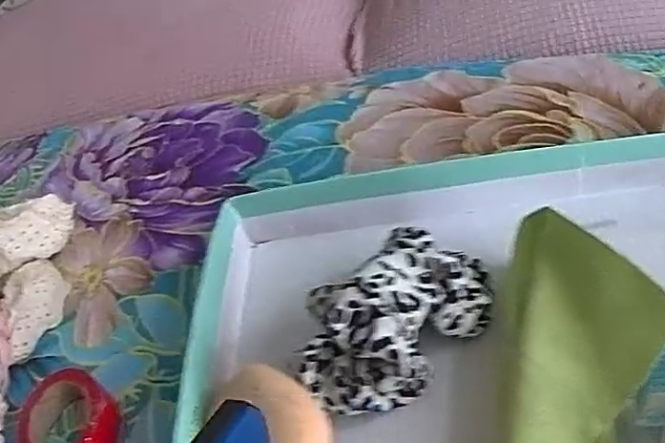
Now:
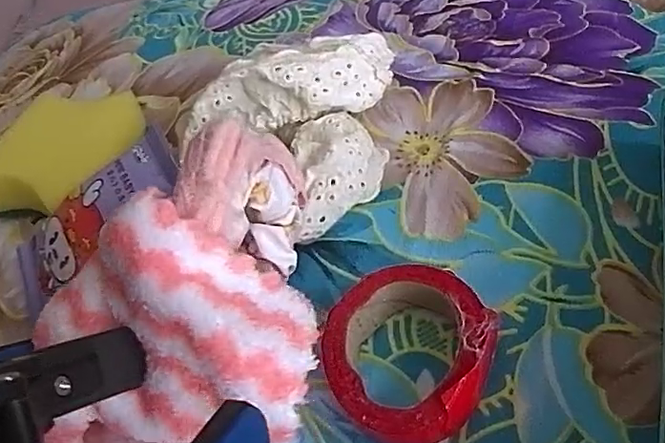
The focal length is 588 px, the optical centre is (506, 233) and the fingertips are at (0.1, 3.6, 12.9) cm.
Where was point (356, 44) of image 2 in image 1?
[34, 207]
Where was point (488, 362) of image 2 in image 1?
[114, 431]
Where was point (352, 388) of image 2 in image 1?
out of view
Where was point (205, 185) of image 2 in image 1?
out of view
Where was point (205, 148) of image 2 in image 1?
out of view
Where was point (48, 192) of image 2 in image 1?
out of view
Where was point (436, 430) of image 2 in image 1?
out of view
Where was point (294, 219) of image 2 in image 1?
out of view
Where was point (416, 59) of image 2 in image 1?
[98, 202]
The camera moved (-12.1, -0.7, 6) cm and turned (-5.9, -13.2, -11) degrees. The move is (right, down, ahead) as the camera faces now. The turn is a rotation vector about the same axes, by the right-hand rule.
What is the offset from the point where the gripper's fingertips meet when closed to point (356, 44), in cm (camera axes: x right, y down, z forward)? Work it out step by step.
In image 1: (34, 207)
Lens distortion: too large to triangulate
Depth by eye ≈ 23.0 cm
Right of the camera ≈ -6.3 cm
Down from the camera ≈ -7.9 cm
Offset = (right, down, depth) - fingertips = (-6.3, -7.9, 23.0) - (0.1, 3.6, 12.9) = (-6.4, -11.5, 10.1) cm
Would closing now pinch that exact spot? no
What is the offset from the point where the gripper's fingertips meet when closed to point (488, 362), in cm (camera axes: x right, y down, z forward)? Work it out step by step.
In image 1: (114, 431)
Lens distortion: too large to triangulate
Depth by eye ≈ 16.9 cm
Right of the camera = (x - centre x) * depth / focal length = (488 - 506) * 16.9 / 588 = -0.5 cm
Down from the camera = (y - centre y) * depth / focal length = (362 - 233) * 16.9 / 588 = 3.7 cm
Offset = (right, down, depth) - fingertips = (-0.5, 3.7, 16.9) - (0.1, 3.6, 12.9) = (-0.6, 0.1, 4.0) cm
Would closing now pinch that exact spot? no
